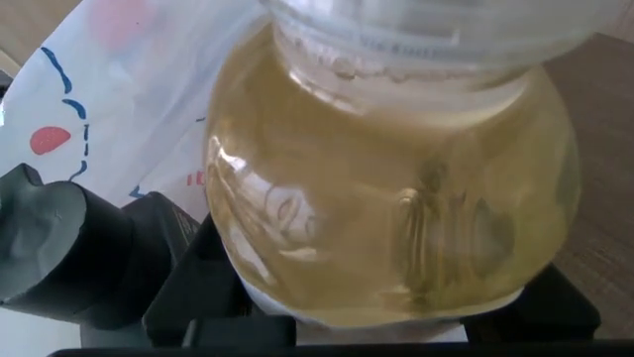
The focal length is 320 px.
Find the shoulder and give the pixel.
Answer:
(396, 198)

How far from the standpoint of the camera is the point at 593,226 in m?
0.171

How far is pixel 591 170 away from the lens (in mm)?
191

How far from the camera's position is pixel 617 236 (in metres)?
0.166

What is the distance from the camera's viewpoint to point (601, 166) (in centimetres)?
19.1

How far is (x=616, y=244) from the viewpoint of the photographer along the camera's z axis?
0.164m

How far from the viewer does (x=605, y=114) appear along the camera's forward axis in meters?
0.212

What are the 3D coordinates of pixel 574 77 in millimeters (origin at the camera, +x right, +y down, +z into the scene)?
(189, -72, 236)

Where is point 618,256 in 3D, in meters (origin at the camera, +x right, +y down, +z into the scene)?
(0.151, 0.040, 0.160)

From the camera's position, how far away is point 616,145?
0.646 feet

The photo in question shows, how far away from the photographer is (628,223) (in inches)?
6.62
